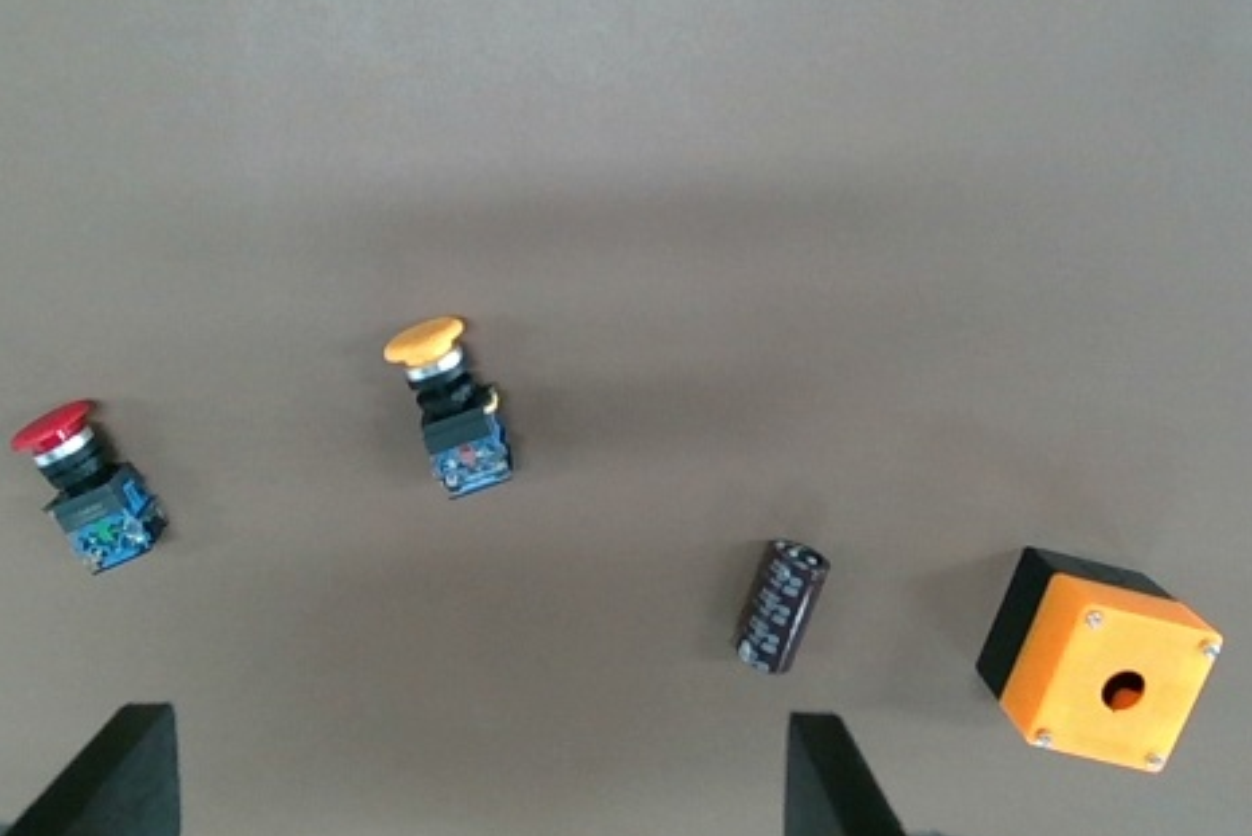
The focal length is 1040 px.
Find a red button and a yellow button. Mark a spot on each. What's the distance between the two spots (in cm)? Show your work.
Red button: pixel (65, 420), depth ≈ 49.0 cm
Yellow button: pixel (425, 342), depth ≈ 47.6 cm
Gap in the image plane ≈ 17.7 cm
Depth gap = 49.0 - 47.6 = 1.4 cm
Straight-line distance = sqrt(gap in the image plane^2 + depth gap^2) = sqrt(17.7^2 + 1.4^2) = 17.8 cm
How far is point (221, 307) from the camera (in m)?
0.496
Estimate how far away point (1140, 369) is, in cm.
51.4
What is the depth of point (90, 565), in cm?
50.2
